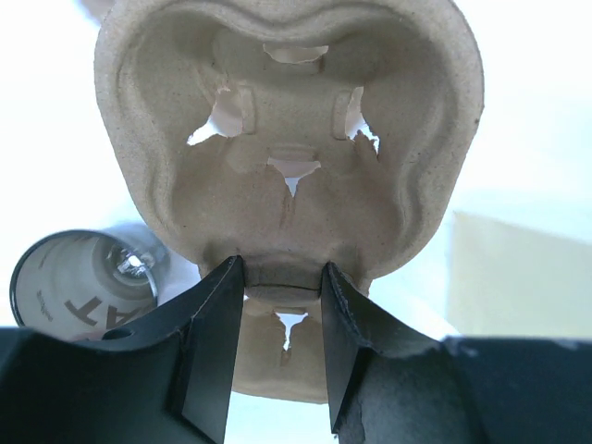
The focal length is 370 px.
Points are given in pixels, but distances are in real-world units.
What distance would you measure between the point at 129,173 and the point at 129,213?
0.714 ft

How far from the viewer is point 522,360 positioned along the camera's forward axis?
32mm

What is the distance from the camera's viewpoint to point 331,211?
0.146 metres

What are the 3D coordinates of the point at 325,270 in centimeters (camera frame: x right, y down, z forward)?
(1.1, 1.6, 13.0)

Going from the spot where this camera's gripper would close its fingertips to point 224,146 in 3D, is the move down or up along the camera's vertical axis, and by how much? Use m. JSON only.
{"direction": "up", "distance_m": 0.049}

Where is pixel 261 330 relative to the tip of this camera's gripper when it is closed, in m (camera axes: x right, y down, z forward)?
(-0.012, 0.038, 0.043)

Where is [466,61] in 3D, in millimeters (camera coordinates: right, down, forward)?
(40, -38, 84)

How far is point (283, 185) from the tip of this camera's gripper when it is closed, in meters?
0.034

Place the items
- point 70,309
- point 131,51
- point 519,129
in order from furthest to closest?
point 519,129 → point 70,309 → point 131,51

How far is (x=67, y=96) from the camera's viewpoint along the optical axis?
0.293m

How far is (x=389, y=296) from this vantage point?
0.350 m

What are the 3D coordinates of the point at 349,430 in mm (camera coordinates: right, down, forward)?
(11, 41, 72)

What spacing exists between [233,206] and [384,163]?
0.202 ft

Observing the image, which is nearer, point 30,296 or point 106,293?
point 30,296

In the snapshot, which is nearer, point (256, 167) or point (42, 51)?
point (256, 167)

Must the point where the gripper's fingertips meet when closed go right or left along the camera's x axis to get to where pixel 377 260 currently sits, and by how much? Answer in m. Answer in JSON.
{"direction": "right", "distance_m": 0.036}

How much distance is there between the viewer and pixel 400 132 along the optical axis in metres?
0.110

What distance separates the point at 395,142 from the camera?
0.114 m

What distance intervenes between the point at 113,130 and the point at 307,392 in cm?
16.1

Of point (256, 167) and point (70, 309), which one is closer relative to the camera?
point (256, 167)

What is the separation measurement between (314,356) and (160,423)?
0.455 ft

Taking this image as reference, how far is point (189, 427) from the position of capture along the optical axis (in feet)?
0.249

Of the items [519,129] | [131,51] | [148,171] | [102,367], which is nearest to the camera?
[102,367]

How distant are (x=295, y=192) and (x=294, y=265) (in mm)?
29

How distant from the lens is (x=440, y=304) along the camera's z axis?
1.171 ft

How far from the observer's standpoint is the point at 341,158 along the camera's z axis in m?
0.144

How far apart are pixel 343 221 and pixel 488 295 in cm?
28.8
